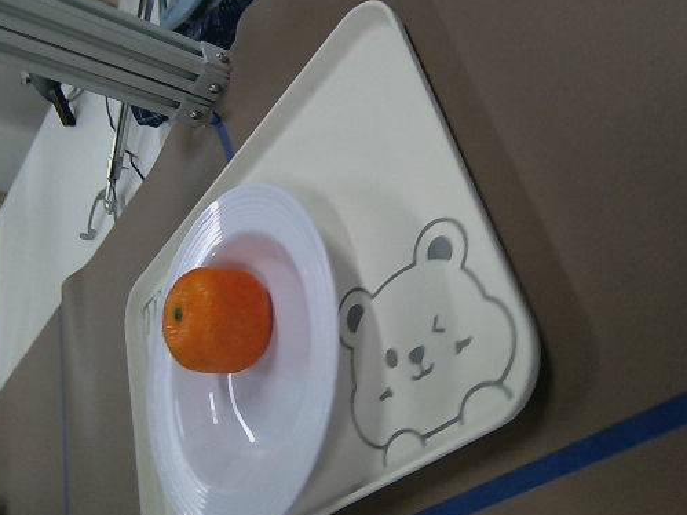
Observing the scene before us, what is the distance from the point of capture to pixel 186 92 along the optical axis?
53.0 centimetres

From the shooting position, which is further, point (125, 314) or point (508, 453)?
point (125, 314)

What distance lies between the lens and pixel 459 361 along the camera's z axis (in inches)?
11.95

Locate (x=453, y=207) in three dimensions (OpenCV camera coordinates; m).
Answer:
(0.056, -0.025, 0.322)

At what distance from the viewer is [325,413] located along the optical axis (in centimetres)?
36.7

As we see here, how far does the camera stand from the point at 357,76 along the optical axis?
0.400 metres

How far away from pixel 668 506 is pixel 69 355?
0.669 metres

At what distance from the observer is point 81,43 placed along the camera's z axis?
47.0 centimetres

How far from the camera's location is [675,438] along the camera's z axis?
0.224m

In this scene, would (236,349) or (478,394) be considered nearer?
(478,394)

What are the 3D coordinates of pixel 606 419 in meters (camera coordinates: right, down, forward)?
(0.103, 0.063, 0.244)

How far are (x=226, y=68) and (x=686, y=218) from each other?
1.284ft

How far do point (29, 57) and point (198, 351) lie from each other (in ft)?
0.828

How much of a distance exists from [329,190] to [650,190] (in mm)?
204

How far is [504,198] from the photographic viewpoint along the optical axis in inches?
11.74

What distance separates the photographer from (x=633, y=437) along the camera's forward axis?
0.235 m

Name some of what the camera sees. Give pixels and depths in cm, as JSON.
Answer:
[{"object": "orange", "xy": [218, 317], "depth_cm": 39.9}, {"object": "cream tray", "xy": [388, 120], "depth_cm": 37.1}]

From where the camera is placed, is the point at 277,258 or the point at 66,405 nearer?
the point at 277,258
